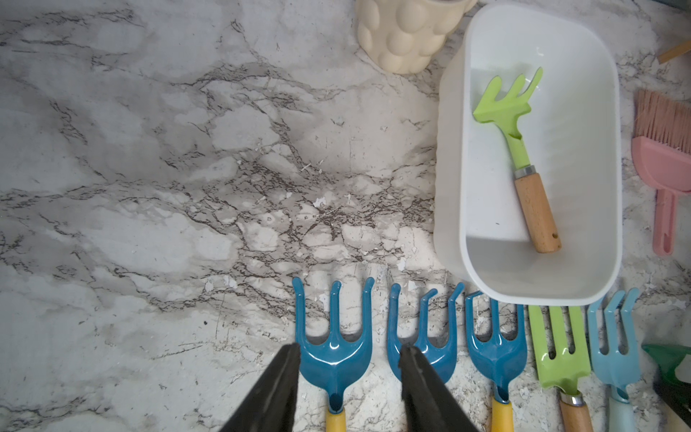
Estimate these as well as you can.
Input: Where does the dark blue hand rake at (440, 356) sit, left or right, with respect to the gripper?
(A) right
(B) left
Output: A
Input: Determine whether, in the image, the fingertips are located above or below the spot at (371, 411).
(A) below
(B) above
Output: B
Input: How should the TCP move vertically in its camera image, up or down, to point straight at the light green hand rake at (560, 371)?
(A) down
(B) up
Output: A
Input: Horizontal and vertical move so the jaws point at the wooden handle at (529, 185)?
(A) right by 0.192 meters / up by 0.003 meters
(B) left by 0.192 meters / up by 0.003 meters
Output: A
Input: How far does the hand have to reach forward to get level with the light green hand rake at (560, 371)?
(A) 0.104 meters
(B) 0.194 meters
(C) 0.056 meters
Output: A
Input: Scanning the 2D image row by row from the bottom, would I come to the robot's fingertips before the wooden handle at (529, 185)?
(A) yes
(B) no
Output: A
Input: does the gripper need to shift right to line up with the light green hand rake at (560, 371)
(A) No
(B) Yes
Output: B
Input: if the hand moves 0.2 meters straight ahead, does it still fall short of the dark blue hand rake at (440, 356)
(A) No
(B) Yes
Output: A
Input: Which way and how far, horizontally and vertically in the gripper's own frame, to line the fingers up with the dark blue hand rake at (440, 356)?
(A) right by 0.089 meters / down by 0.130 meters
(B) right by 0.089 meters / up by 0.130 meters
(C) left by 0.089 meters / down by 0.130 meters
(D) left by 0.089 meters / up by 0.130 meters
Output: A
